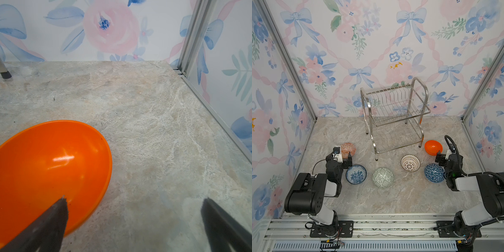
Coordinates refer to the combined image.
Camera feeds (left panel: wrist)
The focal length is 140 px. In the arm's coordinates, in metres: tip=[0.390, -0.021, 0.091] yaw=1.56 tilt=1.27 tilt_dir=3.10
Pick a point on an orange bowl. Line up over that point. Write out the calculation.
Orange bowl: at (38, 178)
Spot straight below the gripper: (130, 235)
Offset right in the image ~ -0.103 m
Offset up in the image ~ 0.038 m
Image right, in the arm's axes = (cos(yaw), sin(yaw)) = (cos(1.56), sin(1.56)) = (0.011, 1.000)
Image up, in the arm's axes = (-sin(yaw), cos(yaw)) = (-1.000, 0.011)
Move = offset right * image right + offset up * image up = -0.103 * (0.011, 1.000) + 0.038 * (-1.000, 0.011) = (-0.039, -0.103) m
New position = tip + move = (0.390, -0.021) + (-0.039, -0.103) = (0.351, -0.124) m
Length of the move = sqrt((-0.039)**2 + (-0.103)**2) = 0.110 m
Already lined up (within 0.02 m)? 0.110 >= 0.02, so no
